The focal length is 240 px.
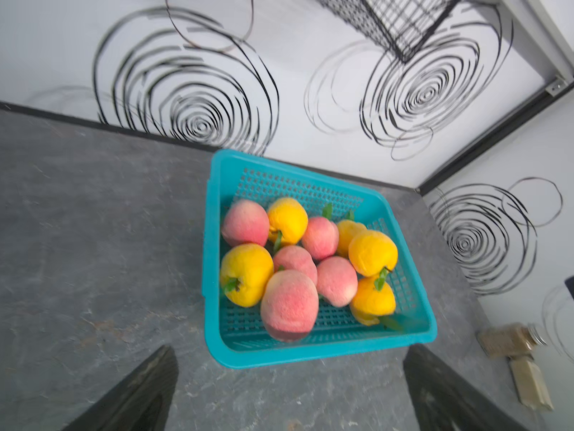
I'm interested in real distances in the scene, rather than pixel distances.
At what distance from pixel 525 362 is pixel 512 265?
0.741 ft

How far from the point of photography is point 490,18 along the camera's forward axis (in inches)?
17.35

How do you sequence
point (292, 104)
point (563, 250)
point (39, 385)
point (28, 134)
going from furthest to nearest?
point (563, 250) → point (292, 104) → point (28, 134) → point (39, 385)

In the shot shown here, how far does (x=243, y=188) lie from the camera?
39.1 cm

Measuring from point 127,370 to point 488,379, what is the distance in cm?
69.6

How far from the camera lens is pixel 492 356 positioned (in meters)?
0.554

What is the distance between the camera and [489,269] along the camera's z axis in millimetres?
694

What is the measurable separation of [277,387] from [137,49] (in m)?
0.495

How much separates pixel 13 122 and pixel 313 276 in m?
0.464

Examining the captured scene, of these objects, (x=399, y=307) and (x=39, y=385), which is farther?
(x=399, y=307)

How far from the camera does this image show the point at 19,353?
0.233m

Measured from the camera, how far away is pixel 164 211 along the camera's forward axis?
0.372 metres

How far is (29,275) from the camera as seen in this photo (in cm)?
26.5

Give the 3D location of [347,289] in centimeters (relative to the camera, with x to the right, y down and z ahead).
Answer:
(9.4, 10.8, 37.3)

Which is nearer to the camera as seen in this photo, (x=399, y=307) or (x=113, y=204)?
(x=113, y=204)

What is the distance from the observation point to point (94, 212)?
326 millimetres

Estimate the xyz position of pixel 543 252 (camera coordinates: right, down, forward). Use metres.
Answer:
(0.652, 0.088, 0.601)

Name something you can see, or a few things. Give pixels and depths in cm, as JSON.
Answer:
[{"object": "basket", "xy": [213, 223], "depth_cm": 28.1}, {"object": "peaches", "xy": [289, 304], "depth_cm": 27.8}]
